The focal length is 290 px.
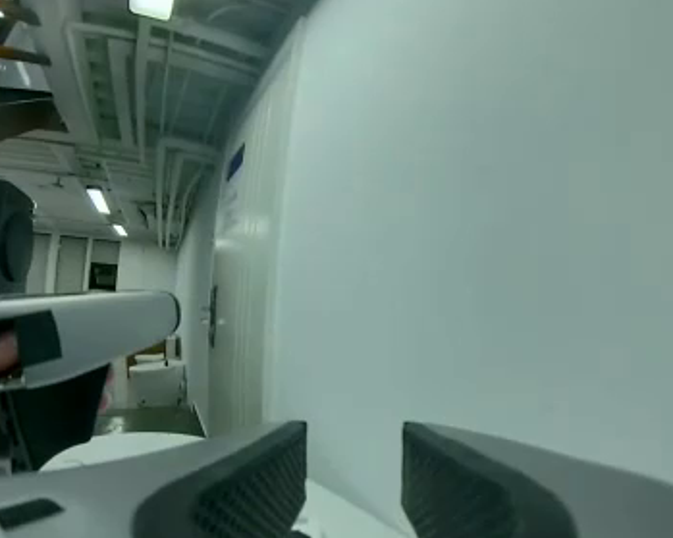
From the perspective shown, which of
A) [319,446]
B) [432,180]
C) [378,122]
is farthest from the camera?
[319,446]

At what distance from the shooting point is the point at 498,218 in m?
0.263

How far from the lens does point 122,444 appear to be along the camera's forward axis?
494 mm

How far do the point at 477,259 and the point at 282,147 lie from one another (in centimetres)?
67.6

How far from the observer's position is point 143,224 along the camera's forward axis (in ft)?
12.029

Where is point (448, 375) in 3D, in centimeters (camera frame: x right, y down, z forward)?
(12.2, 11.6, 29.3)

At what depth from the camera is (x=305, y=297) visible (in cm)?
59.4

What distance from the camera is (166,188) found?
2603 millimetres

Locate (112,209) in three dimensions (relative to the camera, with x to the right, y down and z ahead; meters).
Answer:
(-2.940, -0.803, 3.322)

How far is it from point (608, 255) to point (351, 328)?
0.351 meters

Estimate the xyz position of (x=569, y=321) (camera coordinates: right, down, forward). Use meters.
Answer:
(0.192, 0.042, 0.196)

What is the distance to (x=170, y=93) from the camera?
1.479 metres

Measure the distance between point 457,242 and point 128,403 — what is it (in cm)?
346.7

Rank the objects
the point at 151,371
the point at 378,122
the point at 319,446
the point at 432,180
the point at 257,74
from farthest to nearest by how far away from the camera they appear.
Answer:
the point at 151,371, the point at 257,74, the point at 319,446, the point at 378,122, the point at 432,180

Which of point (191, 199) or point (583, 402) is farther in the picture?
point (191, 199)

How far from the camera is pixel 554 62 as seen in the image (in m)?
0.211

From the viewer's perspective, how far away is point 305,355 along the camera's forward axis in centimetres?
57.0

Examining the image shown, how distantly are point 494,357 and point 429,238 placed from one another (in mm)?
157

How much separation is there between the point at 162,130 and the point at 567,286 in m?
2.232

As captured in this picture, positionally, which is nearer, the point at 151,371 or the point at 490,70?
the point at 490,70

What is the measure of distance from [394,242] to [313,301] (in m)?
0.236

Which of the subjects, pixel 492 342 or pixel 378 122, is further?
pixel 378 122

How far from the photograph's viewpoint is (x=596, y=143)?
0.602 feet
